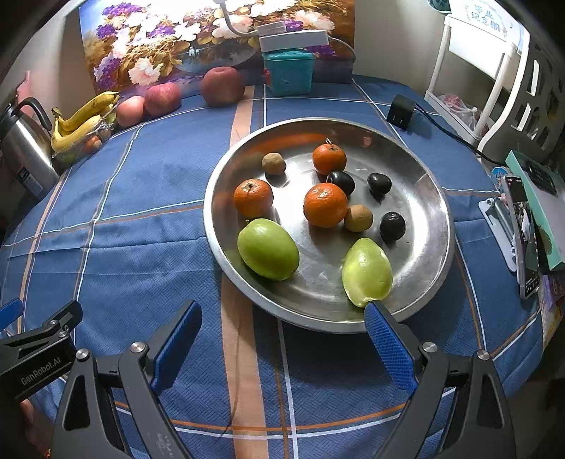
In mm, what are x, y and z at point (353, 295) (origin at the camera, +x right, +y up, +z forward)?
(52, -38, 146)

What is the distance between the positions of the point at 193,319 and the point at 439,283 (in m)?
0.17

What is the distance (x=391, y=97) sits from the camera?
1.105 ft

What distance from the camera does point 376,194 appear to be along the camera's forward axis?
0.675ft

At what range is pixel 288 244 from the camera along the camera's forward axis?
6.02 inches

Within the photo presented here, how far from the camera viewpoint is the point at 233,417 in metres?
0.12

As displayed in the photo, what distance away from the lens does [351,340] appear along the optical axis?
147 millimetres

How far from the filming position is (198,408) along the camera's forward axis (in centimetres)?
12.3

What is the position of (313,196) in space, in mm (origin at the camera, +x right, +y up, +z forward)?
(26, 38, 173)

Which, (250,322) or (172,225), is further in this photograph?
(172,225)

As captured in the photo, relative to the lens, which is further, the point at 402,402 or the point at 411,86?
the point at 411,86

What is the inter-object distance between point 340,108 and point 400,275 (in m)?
0.28

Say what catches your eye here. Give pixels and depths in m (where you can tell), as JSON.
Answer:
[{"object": "black charger", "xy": [400, 111], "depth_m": 0.254}, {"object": "round metal plate", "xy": [423, 176], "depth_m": 0.189}, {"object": "stand", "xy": [500, 232]}, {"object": "teal box", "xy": [290, 72], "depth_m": 0.278}]

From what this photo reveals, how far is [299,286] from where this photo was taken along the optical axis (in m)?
0.17

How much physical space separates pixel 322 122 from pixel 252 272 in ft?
0.63

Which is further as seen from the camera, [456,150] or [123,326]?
[456,150]

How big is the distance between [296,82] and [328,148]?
206 millimetres

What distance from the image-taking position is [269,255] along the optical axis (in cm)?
14.8
